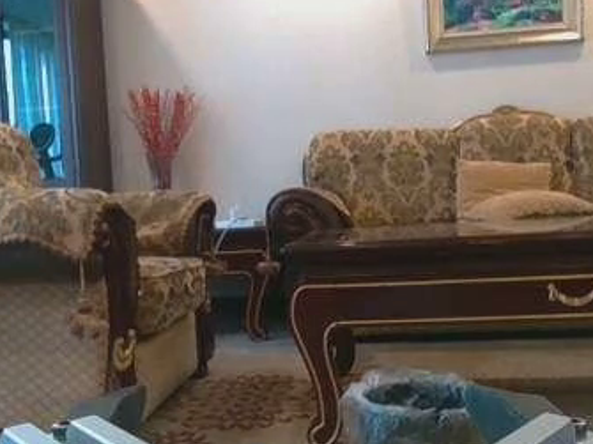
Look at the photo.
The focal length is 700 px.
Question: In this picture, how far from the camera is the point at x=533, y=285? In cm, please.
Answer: ~166.4 centimetres

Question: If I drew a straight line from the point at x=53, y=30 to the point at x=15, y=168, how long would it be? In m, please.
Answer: ~1.531 metres

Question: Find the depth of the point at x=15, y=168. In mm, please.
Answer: ~2407 millimetres

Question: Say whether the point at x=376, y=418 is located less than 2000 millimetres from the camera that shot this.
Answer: yes

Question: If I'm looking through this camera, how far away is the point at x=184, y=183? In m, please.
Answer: ~3.763 metres

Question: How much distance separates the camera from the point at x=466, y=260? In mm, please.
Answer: ~1670 millimetres

